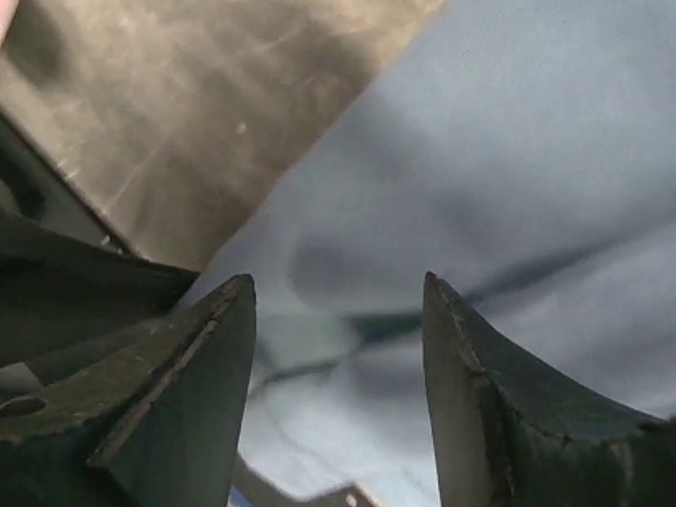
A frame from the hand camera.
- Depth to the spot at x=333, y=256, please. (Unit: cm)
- 16.4 cm
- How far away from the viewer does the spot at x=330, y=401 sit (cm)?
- 19.1 cm
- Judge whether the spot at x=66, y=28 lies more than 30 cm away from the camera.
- No
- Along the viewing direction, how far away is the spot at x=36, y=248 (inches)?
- 6.2 in
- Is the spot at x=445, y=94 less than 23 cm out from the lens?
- Yes
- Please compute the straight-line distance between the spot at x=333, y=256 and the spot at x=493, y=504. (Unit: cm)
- 10.1 cm
